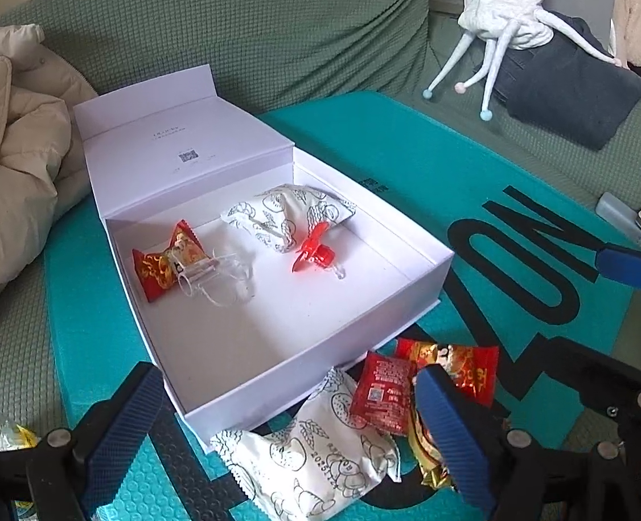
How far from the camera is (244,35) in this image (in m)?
0.489

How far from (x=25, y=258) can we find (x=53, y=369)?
157 mm

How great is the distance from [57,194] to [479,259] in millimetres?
482

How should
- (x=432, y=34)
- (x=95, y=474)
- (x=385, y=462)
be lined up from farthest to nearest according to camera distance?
(x=432, y=34), (x=385, y=462), (x=95, y=474)

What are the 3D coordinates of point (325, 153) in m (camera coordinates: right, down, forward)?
(0.009, -0.149, 0.474)

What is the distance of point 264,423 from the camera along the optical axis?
0.708ft

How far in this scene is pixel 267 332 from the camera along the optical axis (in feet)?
0.874

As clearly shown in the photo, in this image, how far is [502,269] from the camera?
1.070 feet

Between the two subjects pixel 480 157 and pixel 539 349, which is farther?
pixel 480 157

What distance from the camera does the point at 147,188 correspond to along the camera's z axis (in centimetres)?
30.7

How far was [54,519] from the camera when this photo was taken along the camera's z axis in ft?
0.119

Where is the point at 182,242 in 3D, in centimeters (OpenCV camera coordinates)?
(-12.2, -1.7, 29.3)

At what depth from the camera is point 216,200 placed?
1.158 feet

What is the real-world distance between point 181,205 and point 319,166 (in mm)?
146

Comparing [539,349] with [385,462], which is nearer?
[385,462]

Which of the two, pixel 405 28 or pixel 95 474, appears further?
pixel 405 28

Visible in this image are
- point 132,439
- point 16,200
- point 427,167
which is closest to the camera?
point 132,439

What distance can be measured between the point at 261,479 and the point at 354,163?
39.4 cm

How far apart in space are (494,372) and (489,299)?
9.7cm

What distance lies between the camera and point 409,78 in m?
0.713

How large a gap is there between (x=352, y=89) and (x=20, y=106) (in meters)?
0.605

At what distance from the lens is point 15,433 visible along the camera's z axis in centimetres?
14.4

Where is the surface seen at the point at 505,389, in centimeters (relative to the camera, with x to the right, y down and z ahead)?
(14.6, 9.8, 23.2)
